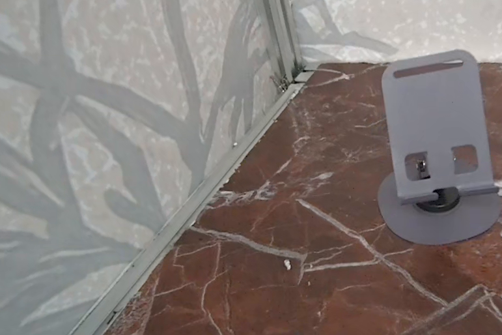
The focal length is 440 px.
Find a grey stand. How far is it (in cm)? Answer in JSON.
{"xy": [446, 99], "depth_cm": 26.6}
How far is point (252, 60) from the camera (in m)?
0.553
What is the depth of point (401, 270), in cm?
27.7
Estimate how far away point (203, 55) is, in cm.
47.6
